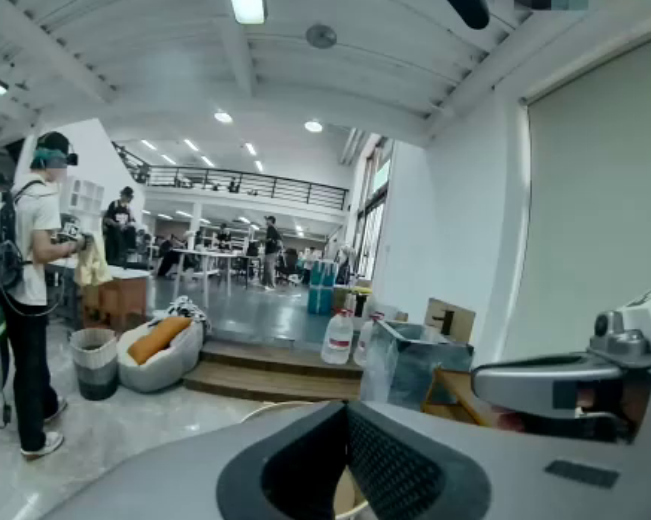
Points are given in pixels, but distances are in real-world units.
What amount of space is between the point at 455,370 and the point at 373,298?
154.0cm

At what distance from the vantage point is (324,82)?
1991 millimetres

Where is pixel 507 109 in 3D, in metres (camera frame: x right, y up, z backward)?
(1.189, 1.066, -1.132)

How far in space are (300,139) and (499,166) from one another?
684.7 cm

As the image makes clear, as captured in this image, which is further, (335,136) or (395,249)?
(335,136)

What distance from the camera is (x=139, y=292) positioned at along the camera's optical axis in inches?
76.51

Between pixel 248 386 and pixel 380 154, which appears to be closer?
pixel 248 386

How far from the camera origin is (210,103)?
2056mm

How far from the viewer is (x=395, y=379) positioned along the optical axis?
107.2cm

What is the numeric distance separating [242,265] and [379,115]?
16.365 ft

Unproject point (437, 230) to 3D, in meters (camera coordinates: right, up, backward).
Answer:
(1.011, 0.291, -1.923)

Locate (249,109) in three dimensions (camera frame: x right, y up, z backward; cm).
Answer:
(-80.8, 161.2, -216.6)

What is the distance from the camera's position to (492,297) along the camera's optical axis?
1126 millimetres

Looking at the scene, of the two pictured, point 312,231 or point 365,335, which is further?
point 312,231

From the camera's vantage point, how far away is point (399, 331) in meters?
1.543

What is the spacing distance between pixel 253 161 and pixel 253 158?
0.096 metres

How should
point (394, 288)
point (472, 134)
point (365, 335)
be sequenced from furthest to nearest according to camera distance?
1. point (394, 288)
2. point (365, 335)
3. point (472, 134)

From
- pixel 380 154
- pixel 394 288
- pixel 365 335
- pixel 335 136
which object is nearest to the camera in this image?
pixel 365 335

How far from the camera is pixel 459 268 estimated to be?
1.508 m

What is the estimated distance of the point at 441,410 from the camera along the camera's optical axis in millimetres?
978

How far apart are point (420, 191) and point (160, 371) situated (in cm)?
293.5

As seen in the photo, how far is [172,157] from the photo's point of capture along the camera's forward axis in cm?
681.6

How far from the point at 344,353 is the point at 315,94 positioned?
8.603ft
